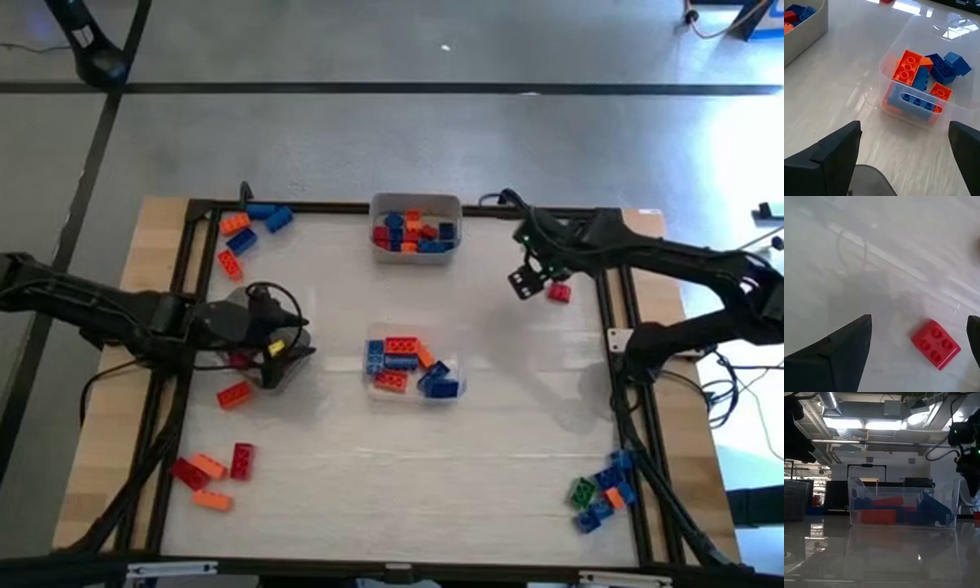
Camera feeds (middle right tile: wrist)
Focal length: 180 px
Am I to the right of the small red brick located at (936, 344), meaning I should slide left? no
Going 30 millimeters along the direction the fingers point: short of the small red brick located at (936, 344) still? yes
